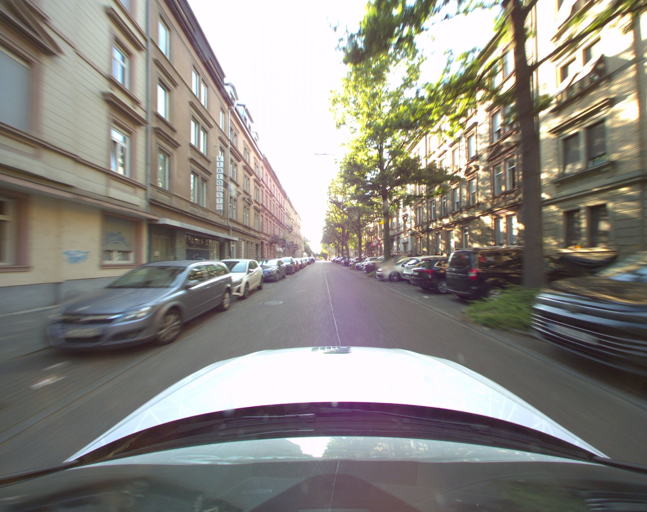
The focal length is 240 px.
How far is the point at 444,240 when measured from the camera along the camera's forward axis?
23.2 metres

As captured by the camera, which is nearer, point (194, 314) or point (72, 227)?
point (194, 314)

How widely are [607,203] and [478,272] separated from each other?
7927mm

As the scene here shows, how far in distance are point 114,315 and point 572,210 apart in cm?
1692

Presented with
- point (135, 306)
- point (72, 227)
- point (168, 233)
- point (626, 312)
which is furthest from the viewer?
point (168, 233)

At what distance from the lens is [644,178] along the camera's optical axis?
873cm

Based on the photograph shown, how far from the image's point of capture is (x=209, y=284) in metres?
6.05

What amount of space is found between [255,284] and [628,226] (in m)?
14.8

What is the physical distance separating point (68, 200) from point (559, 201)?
2004 centimetres

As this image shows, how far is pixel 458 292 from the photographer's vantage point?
24.4 feet

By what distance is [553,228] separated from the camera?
1215cm

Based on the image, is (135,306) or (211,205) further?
(211,205)

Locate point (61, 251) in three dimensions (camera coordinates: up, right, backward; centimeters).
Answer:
(9, -839, -761)

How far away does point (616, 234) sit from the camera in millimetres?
9529

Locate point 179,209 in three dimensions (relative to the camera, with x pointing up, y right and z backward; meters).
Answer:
(2.47, -8.24, -13.44)

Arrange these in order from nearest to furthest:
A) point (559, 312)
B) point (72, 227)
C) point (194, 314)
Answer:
1. point (559, 312)
2. point (194, 314)
3. point (72, 227)

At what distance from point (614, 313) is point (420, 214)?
27.3m

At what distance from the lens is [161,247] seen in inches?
499

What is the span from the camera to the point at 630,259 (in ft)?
12.8

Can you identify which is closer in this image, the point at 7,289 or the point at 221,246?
the point at 7,289

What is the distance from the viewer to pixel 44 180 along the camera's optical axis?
23.3ft

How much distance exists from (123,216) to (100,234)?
1.29 m

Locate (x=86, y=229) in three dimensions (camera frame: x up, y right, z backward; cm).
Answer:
(85, -835, -839)
